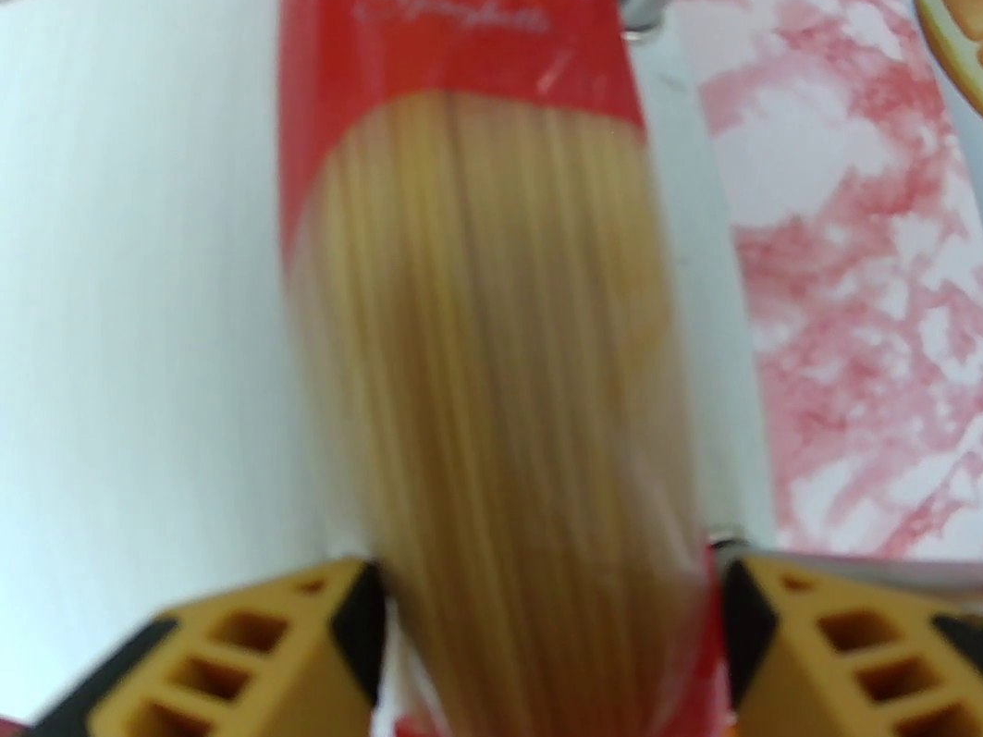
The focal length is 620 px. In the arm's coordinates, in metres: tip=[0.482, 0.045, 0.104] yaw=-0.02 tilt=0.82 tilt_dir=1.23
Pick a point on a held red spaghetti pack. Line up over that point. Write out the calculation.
Held red spaghetti pack: pixel (479, 312)
Going straight down, the gripper lands at: (568, 602)
Offset right in the image ≈ -0.015 m
Offset up in the image ≈ 0.047 m
Image right, in the arm's axes = (cos(yaw), sin(yaw)) = (cos(-0.02), sin(-0.02)) = (1.000, -0.020)
Image up, in the arm's axes = (-sin(yaw), cos(yaw)) = (0.020, 1.000)
Move = offset right × image right + offset up × image up = -0.015 × (1.000, -0.020) + 0.047 × (0.020, 1.000) = (-0.014, 0.047) m
Goal = tip + move = (0.482, 0.045) + (-0.014, 0.047) = (0.468, 0.092) m
Length of the move = √((-0.014)² + 0.047²) = 0.049 m
Already lined up (within 0.02 m)? 0.049 ≥ 0.02, so no
